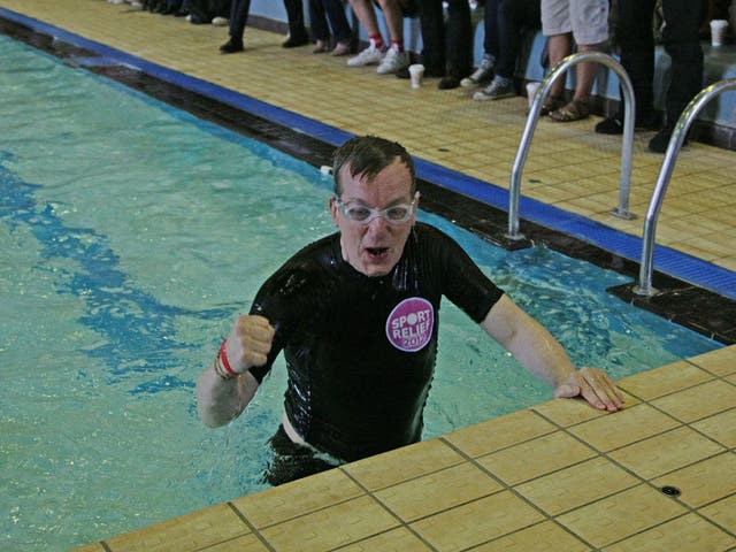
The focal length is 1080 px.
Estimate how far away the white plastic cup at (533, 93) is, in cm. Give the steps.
Opposite edges: (538, 81), (527, 108)
Real size ≈ 19.3 cm
Apparent size = sqrt((538 - 527)^2 + (108 - 81)^2) = 29 px
Distance from the camera = focal length * real size / apparent size = 1080 * 19.3 / 29 = 718.8 cm
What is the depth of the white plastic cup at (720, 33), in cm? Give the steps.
Opposite edges: (719, 19), (719, 47)
Real size ≈ 19.2 cm
Apparent size = 47 - 19 = 28 px
Distance from the camera = focal length * real size / apparent size = 1080 * 19.2 / 28 = 740.6 cm
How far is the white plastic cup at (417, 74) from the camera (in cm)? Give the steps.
Opposite edges: (416, 63), (416, 88)
Real size ≈ 20.1 cm
Apparent size = 88 - 63 = 25 px
Distance from the camera = focal length * real size / apparent size = 1080 * 20.1 / 25 = 868.3 cm
